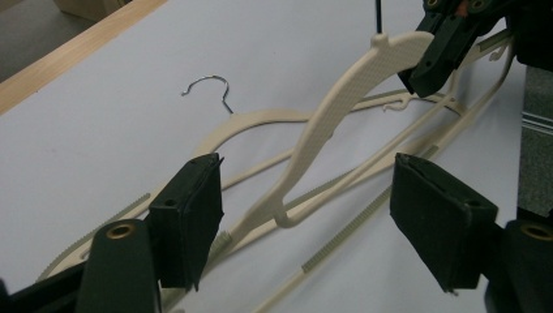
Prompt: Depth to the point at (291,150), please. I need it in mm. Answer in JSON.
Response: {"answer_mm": 266}

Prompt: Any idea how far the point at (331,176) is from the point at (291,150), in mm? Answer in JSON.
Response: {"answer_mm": 45}

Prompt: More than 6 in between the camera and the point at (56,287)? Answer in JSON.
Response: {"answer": false}

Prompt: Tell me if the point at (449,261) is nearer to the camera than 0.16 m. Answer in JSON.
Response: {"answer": true}

